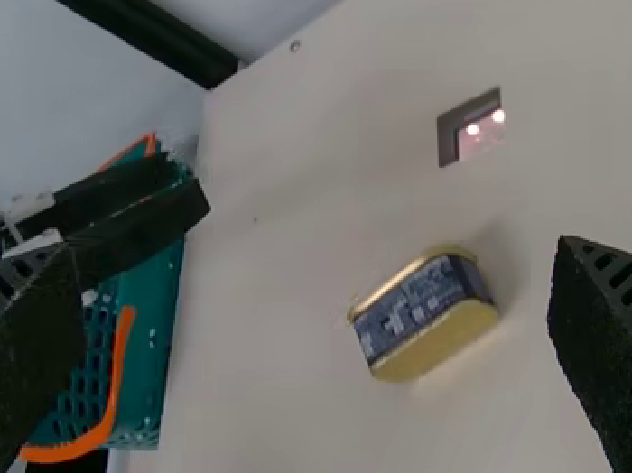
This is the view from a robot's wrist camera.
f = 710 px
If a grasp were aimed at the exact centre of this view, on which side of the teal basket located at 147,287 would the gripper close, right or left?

right

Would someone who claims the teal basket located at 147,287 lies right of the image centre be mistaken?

yes

